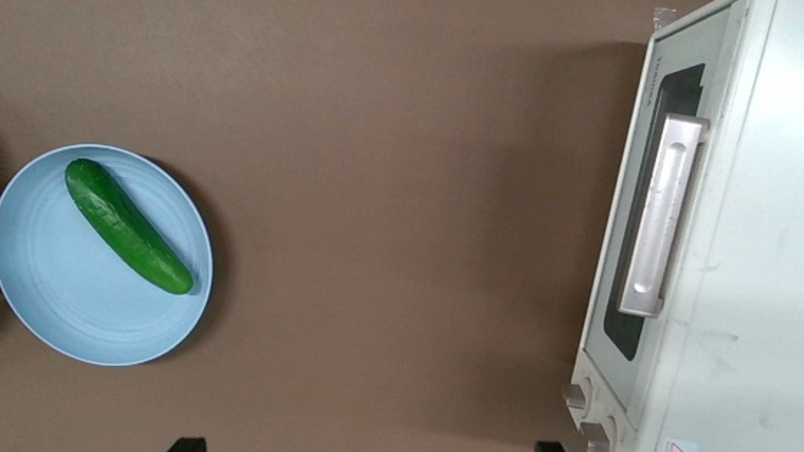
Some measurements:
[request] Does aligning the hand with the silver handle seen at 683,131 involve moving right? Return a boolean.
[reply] true
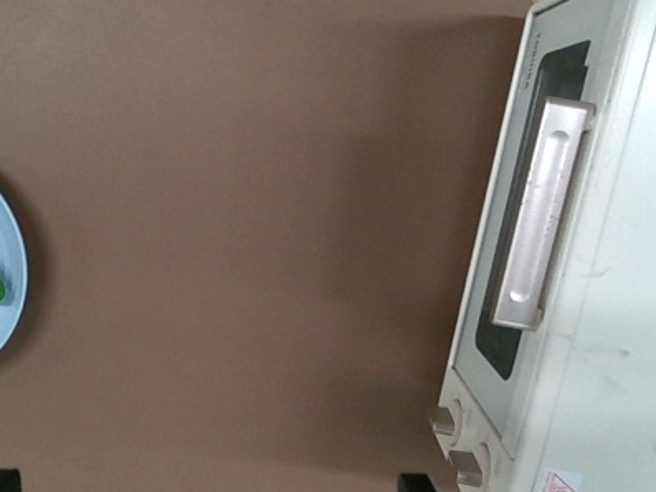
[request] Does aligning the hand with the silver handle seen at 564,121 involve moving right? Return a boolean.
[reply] true
